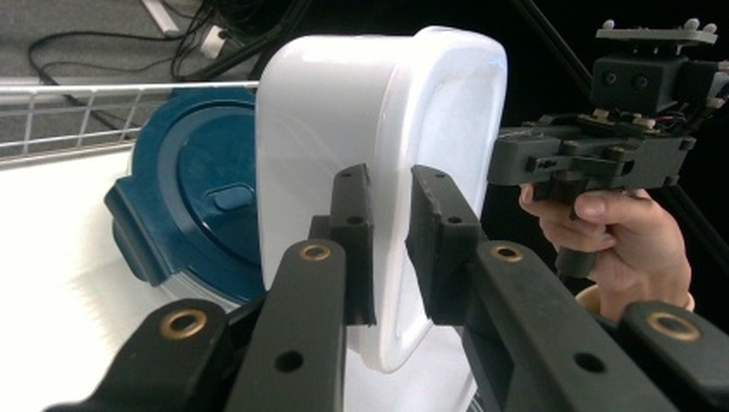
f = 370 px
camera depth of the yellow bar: No yellow bar in view
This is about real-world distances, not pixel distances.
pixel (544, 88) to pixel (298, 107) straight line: 129 cm
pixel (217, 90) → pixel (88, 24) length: 142 cm
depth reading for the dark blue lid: 17 cm
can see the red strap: Nope
